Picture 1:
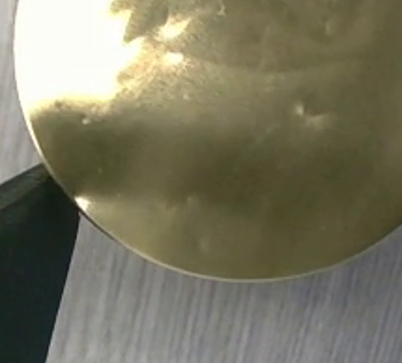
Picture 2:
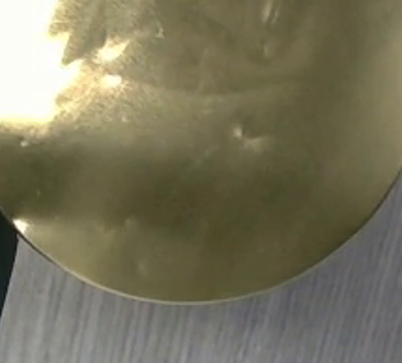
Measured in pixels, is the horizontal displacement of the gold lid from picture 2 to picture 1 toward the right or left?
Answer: right
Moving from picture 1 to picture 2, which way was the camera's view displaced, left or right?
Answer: right
